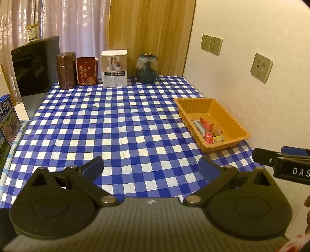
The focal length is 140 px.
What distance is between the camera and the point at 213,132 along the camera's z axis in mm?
505

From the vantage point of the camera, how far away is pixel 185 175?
0.37 m

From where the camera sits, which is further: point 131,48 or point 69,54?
point 131,48

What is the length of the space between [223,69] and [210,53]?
0.13 metres

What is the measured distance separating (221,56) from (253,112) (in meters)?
0.31

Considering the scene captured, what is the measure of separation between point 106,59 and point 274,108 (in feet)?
2.47

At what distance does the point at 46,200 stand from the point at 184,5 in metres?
1.00

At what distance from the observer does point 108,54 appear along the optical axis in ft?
2.11

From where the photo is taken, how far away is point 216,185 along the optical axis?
7.0 centimetres

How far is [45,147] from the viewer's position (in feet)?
1.24

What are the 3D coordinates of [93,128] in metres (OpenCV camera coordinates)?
(-0.202, 0.019, 0.487)

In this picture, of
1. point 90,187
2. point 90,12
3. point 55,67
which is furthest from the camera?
point 90,12

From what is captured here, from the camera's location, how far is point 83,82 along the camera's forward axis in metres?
0.72

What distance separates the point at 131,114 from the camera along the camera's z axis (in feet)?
1.88

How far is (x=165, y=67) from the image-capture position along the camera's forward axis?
35.66 inches

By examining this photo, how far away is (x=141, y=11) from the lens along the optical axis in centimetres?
63.5

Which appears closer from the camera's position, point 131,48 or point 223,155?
point 223,155

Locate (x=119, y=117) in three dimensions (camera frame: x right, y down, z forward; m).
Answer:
(-0.122, -0.021, 0.553)

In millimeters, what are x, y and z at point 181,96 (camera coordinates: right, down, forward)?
(159, -132, 729)

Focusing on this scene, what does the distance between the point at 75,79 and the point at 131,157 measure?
1.917ft

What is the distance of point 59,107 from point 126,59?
396mm

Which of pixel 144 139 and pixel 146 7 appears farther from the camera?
pixel 146 7

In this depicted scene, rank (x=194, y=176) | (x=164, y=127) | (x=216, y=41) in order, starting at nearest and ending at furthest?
(x=194, y=176), (x=164, y=127), (x=216, y=41)
